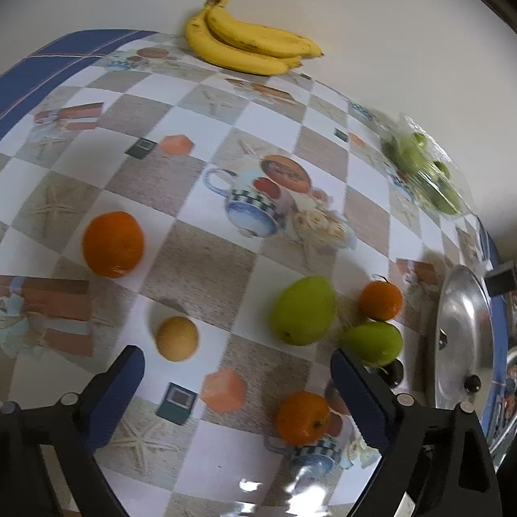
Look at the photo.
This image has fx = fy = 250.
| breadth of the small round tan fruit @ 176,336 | 25 mm |
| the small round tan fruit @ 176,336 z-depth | 131 mm |
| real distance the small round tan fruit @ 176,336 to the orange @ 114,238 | 64 mm |
